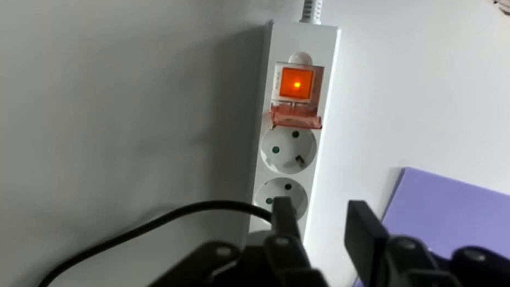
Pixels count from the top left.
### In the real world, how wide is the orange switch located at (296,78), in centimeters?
2.2 centimeters

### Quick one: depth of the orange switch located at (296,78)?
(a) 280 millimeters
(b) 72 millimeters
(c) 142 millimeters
a

